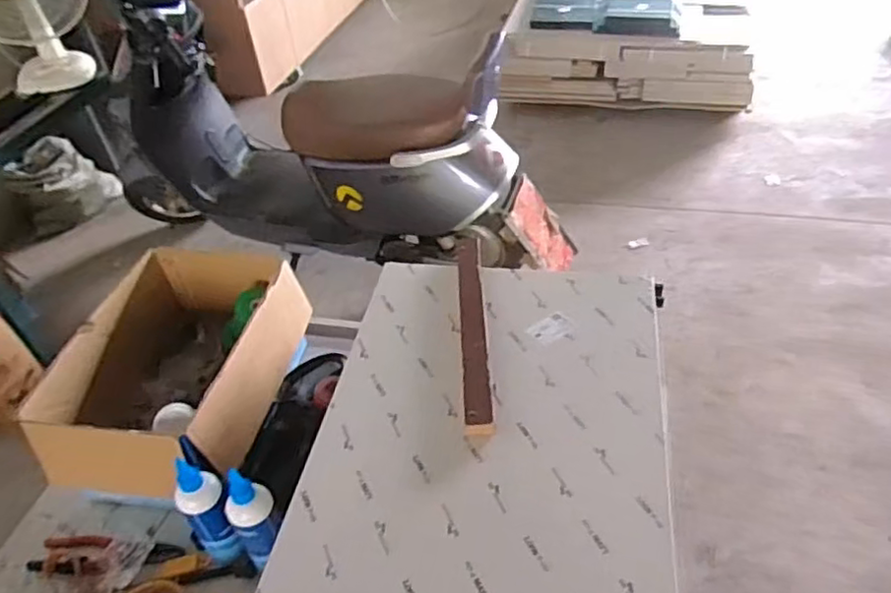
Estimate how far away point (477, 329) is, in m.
0.785
